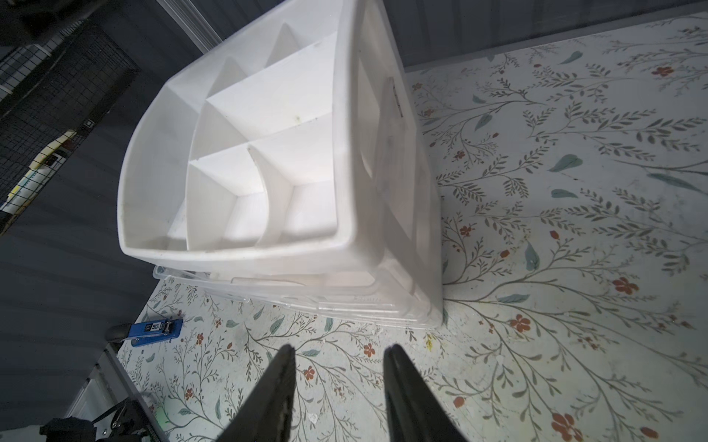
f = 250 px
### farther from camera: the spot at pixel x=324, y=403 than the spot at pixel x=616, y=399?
Yes

